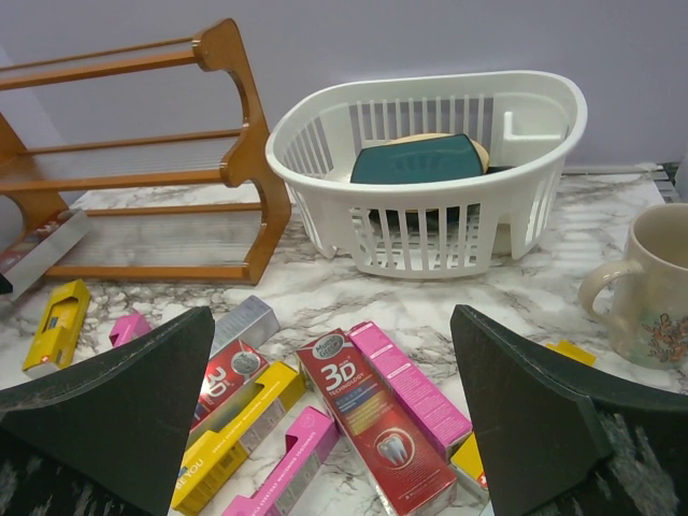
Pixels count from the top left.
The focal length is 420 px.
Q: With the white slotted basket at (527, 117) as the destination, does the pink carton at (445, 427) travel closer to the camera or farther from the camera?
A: farther
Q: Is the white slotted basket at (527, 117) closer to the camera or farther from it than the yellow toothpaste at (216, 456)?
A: farther
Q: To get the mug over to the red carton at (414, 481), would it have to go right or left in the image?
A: left
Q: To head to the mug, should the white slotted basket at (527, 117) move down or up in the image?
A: down
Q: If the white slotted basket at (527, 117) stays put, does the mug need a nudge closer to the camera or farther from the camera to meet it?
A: farther
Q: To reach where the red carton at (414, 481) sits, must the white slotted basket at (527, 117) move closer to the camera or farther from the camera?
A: closer
